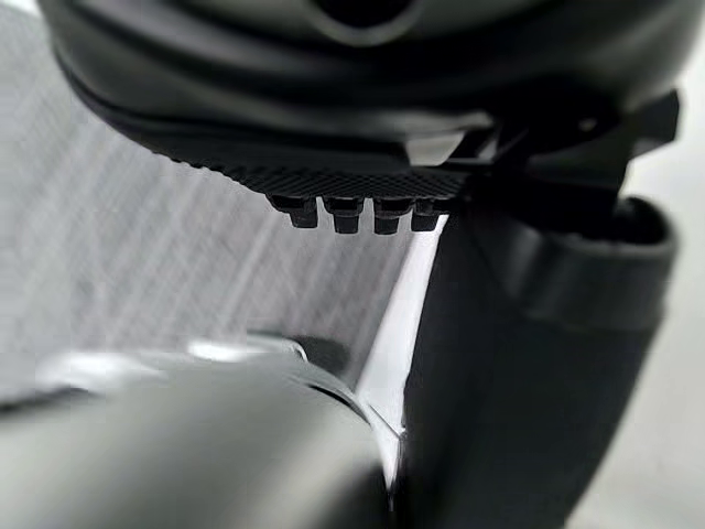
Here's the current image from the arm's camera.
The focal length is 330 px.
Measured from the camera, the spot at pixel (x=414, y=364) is 8 cm away.
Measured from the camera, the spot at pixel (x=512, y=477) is 6 cm away.
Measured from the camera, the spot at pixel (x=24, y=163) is 55 cm away.
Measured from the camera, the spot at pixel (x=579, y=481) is 6 cm away.
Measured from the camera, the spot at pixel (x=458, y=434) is 6 cm away.
